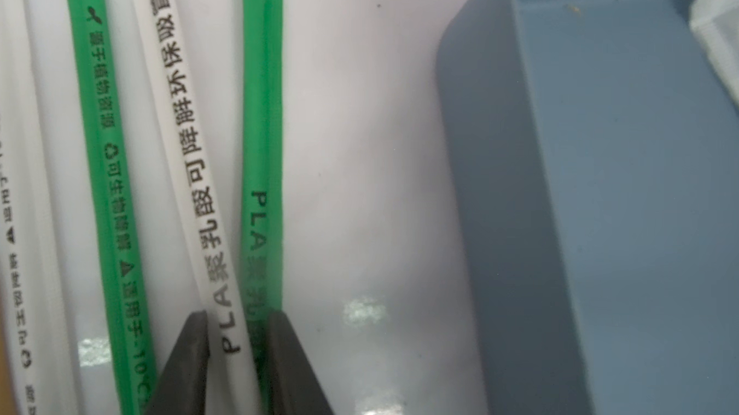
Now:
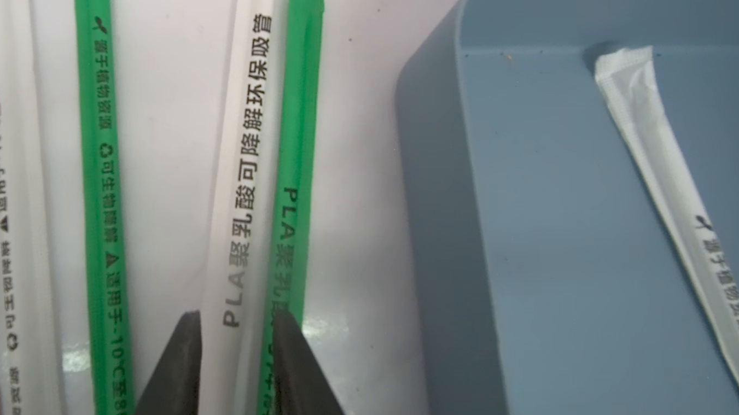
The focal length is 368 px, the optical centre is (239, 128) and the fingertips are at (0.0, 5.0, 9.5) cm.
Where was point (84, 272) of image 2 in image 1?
[99, 282]
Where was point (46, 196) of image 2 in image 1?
[52, 204]
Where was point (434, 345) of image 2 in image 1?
[496, 356]
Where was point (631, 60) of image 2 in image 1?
out of view
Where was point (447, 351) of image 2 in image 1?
[514, 365]
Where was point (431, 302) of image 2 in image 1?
[491, 307]
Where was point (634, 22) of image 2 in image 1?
out of view
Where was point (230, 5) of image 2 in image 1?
out of view
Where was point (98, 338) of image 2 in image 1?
[119, 352]
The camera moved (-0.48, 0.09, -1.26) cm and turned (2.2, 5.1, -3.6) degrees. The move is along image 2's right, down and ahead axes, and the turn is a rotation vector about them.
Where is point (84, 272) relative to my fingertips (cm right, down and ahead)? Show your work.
In image 1: (99, 282)
Lens distortion: small
With the camera's turn undone = (99, 282) rotated by (-2.2, -5.1, 3.6) degrees = (47, 295)
Parallax in x = 47 - 84 = -37 px
Pixels from centre = 47 - 239 = -192 px
Depth = (focal length * move right - pixels from centre * move ahead) / parallax = (368 * (-0.48) - (-192) * (-1.26)) / (-37) = (-176.64 - 241.92) / (-37) = -418.56 / (-37) = 11.3 cm
Right of the camera: about -4.8 cm
Down from the camera: about 4.1 cm
From the fingertips = (right, down, depth) - fingertips = (-4.8, 4.1, 11.3) - (0.0, 5.0, 9.5) = (-4.8, -0.9, 1.8) cm
If I closed now, would that point be between the fingertips? no
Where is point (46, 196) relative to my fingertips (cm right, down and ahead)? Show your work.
In image 1: (52, 204)
Lens distortion: small
With the camera's turn undone = (52, 204) rotated by (-2.2, -5.1, 3.6) degrees = (2, 210)
Parallax in x = 2 - 46 = -44 px
Pixels from centre = 2 - 239 = -237 px
Depth = (focal length * move right - pixels from centre * move ahead) / parallax = (368 * (-0.48) - (-237) * (-1.26)) / (-44) = (-176.64 - 298.62) / (-44) = -475.26 / (-44) = 10.8 cm
Right of the camera = (x - centre x) * depth / focal length = (46 - 239) * 10.8 / 368 = -5.7 cm
Down from the camera = (y - centre y) * depth / focal length = (196 - 128) * 10.8 / 368 = 2.0 cm
From the fingertips = (right, down, depth) - fingertips = (-5.7, 2.0, 10.8) - (0.0, 5.0, 9.5) = (-5.7, -3.0, 1.3) cm
If I closed now, would that point be between the fingertips? no
